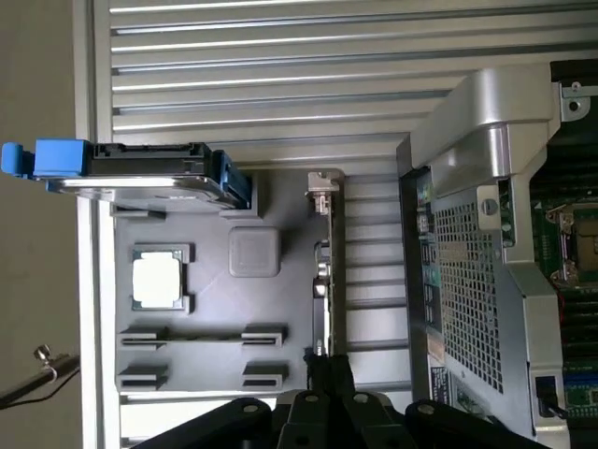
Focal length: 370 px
additional distance the grey parts tray at (210, 309) beyond the hard drive at (140, 173) = 5.7 inches
additional distance the surface at (65, 232) beyond the CPU at (159, 281) = 34.2 inches
additional distance the surface at (17, 423) beyond the surface at (110, 97) = 31.1 inches
